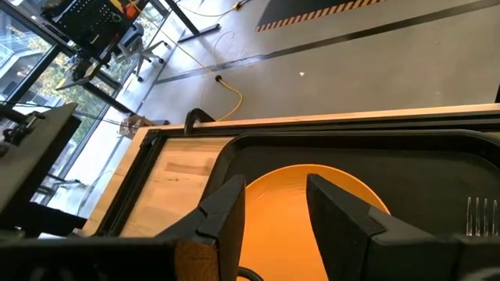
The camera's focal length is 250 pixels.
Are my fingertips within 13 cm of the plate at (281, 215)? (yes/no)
No.
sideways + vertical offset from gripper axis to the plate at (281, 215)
3.0 cm to the right, 19.3 cm down.
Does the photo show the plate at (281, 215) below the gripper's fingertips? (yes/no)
Yes.
